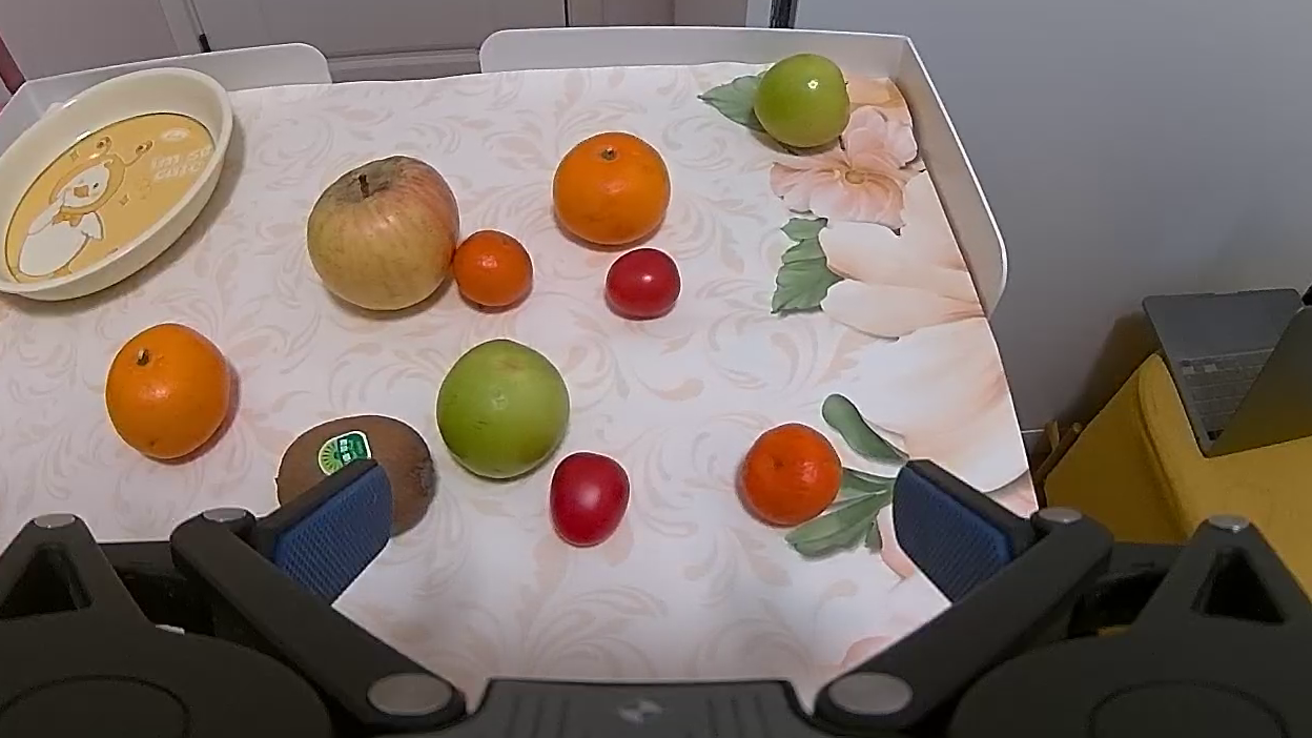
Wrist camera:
If I put my fingers on the left side of the smaller green apple located at column 800, row 98, from the camera's view, are they between the smaller green apple located at column 800, row 98 and the red cherry tomato located at column 589, row 496?
Answer: yes
Making a collage where they overlap and the real depth order is kept, which of the small tangerine located at column 790, row 471 or the smaller green apple located at column 800, row 98 goes in front?
Answer: the small tangerine
Suppose a light puff of air blows the small tangerine located at column 790, row 471 slightly toward the camera's right. Do the small tangerine located at column 790, row 471 and the red cherry tomato located at column 589, row 496 end up further apart or closer together?
Answer: further apart
Moving a pointer leftward across the image, is the small tangerine located at column 790, row 471 reached after the larger green apple located at column 503, row 408?
Answer: no
